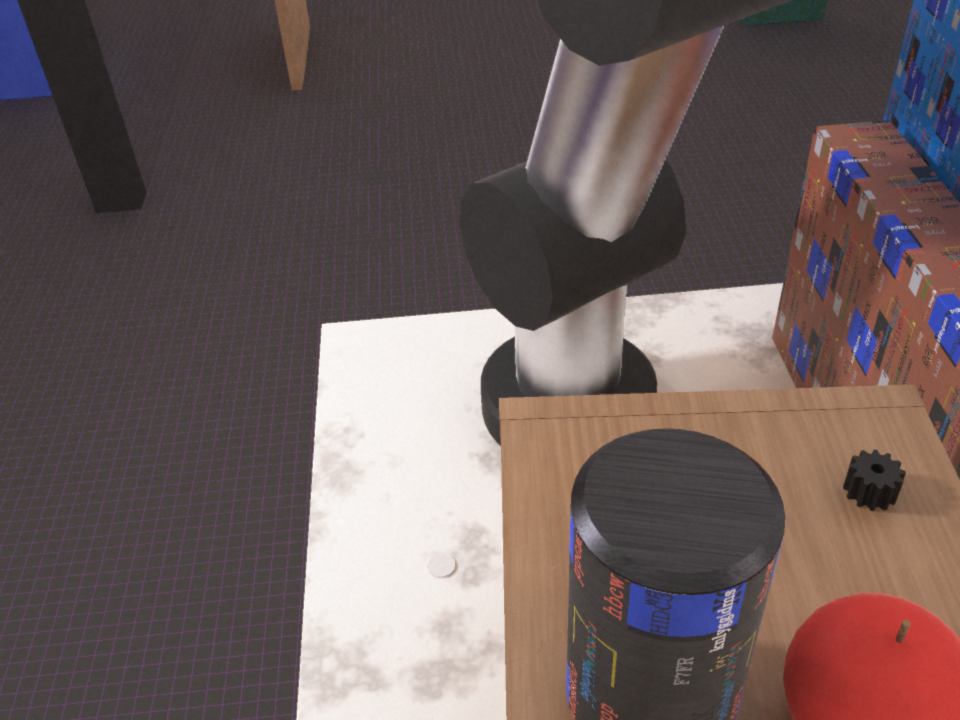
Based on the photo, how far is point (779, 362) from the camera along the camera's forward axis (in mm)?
796

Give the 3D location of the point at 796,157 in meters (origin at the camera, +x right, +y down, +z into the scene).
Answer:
(0.912, -0.583, 2.773)

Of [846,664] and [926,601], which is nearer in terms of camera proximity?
[846,664]

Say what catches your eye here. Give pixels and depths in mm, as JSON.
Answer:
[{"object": "gear", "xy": [874, 480], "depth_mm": 437}, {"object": "can", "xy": [667, 576], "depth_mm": 278}]

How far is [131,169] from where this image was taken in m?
2.67

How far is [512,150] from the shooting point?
288.0cm

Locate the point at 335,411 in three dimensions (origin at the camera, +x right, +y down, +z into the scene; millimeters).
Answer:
(-117, 42, 778)

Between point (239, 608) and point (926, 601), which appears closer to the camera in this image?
point (926, 601)

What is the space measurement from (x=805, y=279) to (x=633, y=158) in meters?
0.25

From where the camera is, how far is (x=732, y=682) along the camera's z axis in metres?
0.32

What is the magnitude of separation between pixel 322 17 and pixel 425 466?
10.952ft

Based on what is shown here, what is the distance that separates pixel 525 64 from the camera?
10.871ft

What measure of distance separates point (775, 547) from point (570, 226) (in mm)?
338

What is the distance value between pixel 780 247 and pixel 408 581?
6.633 feet

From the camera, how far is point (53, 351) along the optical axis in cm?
227.8

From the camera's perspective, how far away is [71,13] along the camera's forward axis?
7.718ft

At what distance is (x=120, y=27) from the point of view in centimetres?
372.7

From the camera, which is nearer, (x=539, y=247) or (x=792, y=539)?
(x=792, y=539)
